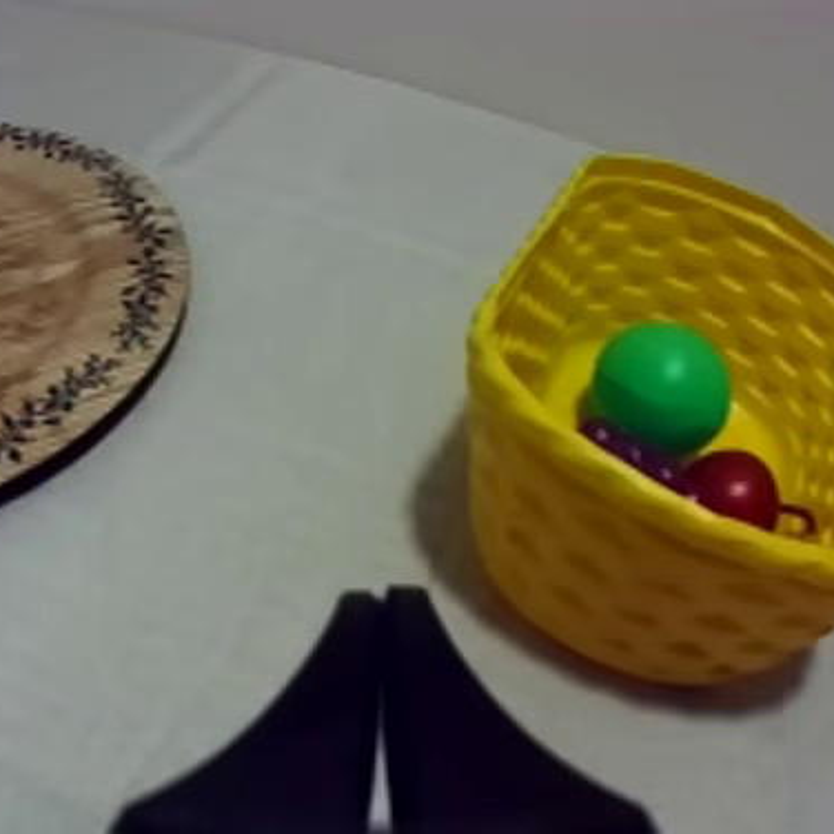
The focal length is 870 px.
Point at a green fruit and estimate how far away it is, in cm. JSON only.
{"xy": [659, 391], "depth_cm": 35.0}
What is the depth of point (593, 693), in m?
0.301
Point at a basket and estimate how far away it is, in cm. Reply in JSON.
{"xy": [684, 595], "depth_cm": 25.5}
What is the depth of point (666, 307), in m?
0.421
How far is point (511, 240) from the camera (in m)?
0.492
